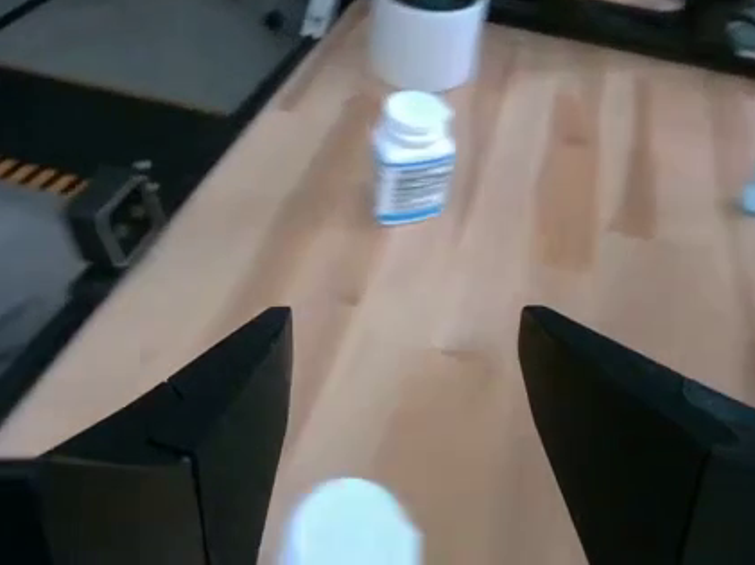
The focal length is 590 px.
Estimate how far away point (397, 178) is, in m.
0.379
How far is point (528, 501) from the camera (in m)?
0.293
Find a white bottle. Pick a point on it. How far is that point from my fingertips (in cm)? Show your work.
Where the fingertips would meet: at (421, 336), depth ≈ 10.9 cm
White bottle: at (415, 149), depth ≈ 36.9 cm
Ahead = object depth - fingertip depth = 36.9 - 10.9 = 26.0 cm
Right of the fingertips ≈ 2.1 cm
Down from the fingertips ≈ -7.3 cm
Straight-line distance = √(ahead² + right² + down²) = √(26.0² + 2.1² + (-7.3)²) = 27.1 cm
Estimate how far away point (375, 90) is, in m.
0.534
